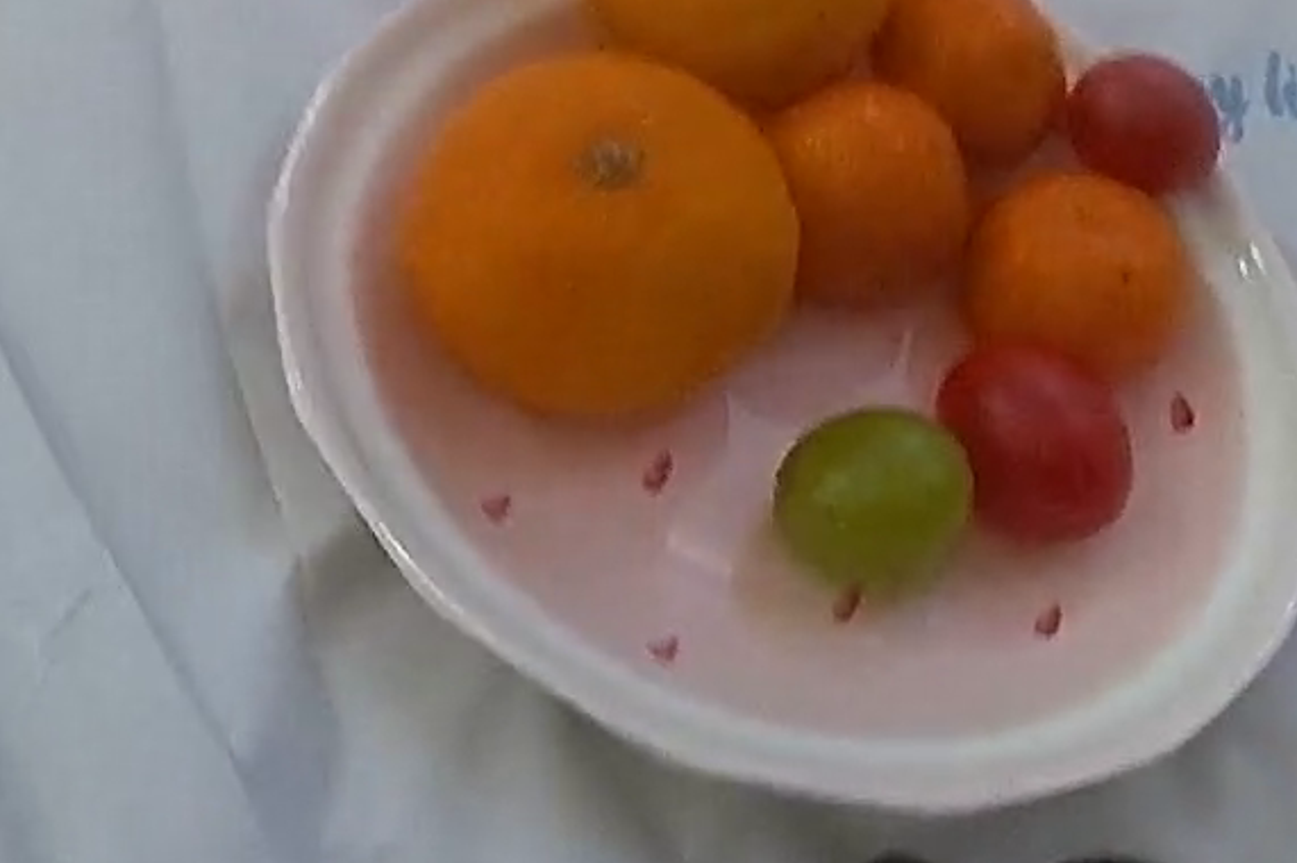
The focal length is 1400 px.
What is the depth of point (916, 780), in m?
0.197
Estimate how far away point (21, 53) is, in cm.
24.1
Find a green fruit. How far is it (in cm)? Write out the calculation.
Pixel: (877, 487)
Edges: (863, 589), (883, 408)
Size in pixels = sqrt((883 - 863)^2 + (589 - 408)^2) = 182 px
Real size ≈ 3.0 cm
Depth = focal length * real size / size in pixels = 1400 * 3.0 / 182 = 23.1 cm
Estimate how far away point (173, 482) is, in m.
0.215
